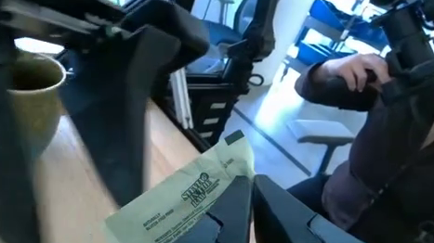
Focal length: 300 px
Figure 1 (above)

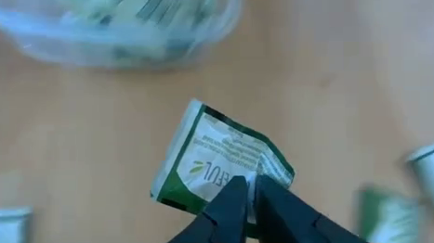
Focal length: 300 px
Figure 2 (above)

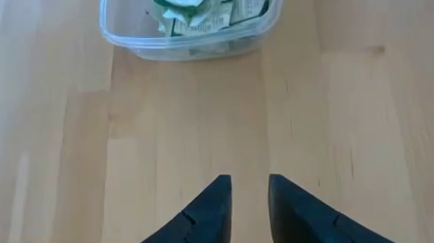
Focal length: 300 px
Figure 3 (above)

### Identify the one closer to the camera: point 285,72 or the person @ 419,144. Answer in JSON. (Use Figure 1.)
{"answer": "person @ 419,144"}

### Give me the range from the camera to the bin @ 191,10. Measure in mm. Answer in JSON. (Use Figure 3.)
{"answer_mm": 239}

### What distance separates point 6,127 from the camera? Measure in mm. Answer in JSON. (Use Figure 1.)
{"answer_mm": 82}

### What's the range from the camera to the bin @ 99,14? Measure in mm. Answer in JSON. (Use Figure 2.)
{"answer_mm": 184}

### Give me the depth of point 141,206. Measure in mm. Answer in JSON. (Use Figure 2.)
{"answer_mm": 168}

